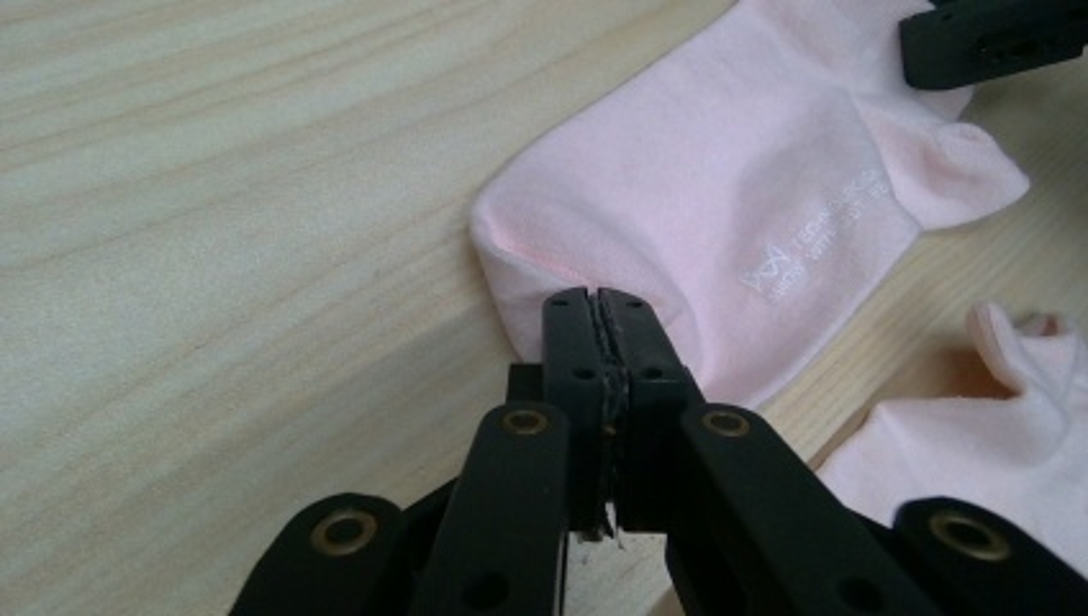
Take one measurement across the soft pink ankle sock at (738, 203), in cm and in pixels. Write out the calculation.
Real span ~ 7.7 cm
Opposite edges: (649, 71), (828, 334)
Apparent span = sqrt((828 - 649)**2 + (334 - 71)**2) = 318 px
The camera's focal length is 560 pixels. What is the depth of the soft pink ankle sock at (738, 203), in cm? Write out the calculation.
Depth = focal length * real span / apparent span = 560 * 7.7 / 318 = 13.6 cm
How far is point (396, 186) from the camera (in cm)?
11.6
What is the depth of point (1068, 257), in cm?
18.2
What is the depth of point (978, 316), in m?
0.136
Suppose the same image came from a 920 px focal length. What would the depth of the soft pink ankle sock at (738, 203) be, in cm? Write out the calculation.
Depth = focal length * real span / apparent span = 920 * 7.7 / 318 = 22.3 cm
